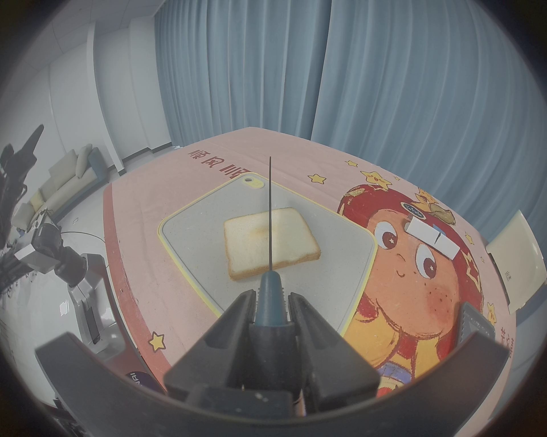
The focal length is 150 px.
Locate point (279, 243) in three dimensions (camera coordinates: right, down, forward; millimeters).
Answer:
(6, 27, 159)

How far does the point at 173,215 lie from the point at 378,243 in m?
0.302

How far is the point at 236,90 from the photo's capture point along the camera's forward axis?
99.1 centimetres

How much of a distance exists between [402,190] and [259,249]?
368 mm

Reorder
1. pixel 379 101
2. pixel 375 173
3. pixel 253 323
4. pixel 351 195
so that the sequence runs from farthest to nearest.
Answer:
pixel 379 101 → pixel 375 173 → pixel 351 195 → pixel 253 323

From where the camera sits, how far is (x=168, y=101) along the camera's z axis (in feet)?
5.683

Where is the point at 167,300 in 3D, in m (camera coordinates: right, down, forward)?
(-0.109, 0.084, 0.119)

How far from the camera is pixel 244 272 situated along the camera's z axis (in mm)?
137

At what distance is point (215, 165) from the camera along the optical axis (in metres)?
0.307

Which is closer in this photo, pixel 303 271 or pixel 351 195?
pixel 303 271

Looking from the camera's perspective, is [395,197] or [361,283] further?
[395,197]

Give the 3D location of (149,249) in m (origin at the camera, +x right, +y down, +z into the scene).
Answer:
(-0.163, 0.041, 0.156)

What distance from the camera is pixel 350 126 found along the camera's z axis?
69.0 centimetres

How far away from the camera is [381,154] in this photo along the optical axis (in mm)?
682

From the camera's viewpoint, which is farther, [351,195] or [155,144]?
[155,144]

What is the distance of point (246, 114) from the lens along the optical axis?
109.7 cm

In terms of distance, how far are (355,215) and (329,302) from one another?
0.146m

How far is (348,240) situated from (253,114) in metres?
1.278

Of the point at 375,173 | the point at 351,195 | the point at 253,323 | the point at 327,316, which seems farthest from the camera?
the point at 375,173

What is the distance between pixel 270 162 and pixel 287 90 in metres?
0.841

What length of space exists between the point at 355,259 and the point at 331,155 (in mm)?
327

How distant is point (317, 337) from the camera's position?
5.3 cm

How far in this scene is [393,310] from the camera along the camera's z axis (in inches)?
4.63
